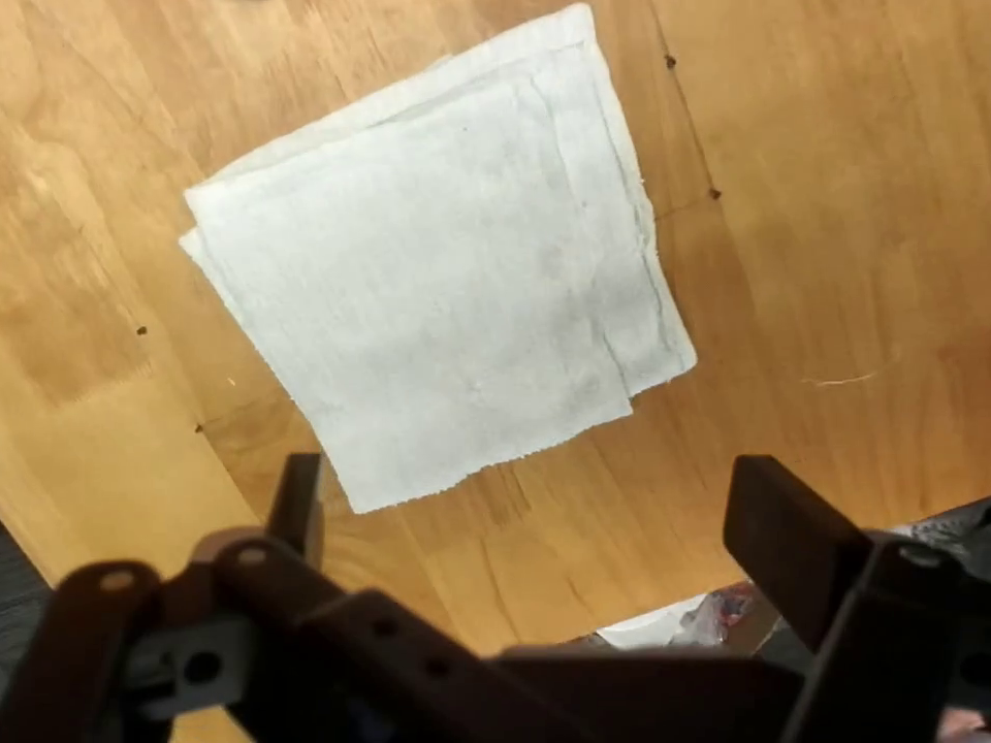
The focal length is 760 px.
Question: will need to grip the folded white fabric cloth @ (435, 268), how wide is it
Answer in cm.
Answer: Probably around 22 cm.

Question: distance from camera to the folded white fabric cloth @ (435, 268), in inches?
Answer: Maybe 16 in.

